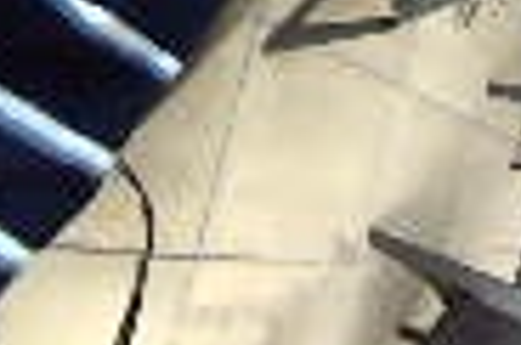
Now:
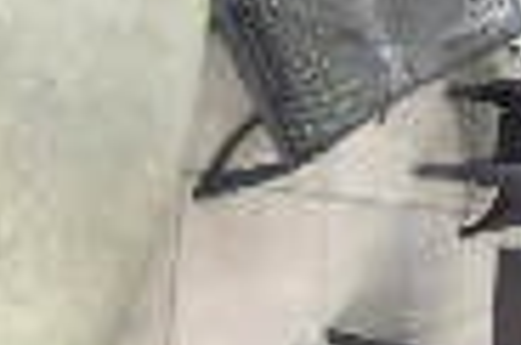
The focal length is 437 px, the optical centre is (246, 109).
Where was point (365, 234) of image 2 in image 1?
[423, 139]
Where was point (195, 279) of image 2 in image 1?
[249, 142]
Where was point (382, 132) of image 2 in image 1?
[463, 36]
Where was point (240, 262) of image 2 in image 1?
[298, 134]
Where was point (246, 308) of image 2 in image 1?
[295, 186]
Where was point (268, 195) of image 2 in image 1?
[342, 67]
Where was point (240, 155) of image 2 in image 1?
[322, 12]
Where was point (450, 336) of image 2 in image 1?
[477, 269]
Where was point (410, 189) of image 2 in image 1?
[474, 103]
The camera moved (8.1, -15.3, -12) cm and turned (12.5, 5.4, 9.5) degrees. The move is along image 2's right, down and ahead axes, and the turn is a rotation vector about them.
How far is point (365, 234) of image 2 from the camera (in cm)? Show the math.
In image 1: (423, 139)
Lens distortion: too large to triangulate
Estimated depth ≈ 166.8 cm
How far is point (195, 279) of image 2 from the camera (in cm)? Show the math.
In image 1: (249, 142)
Lens distortion: too large to triangulate
Estimated depth ≈ 115.1 cm
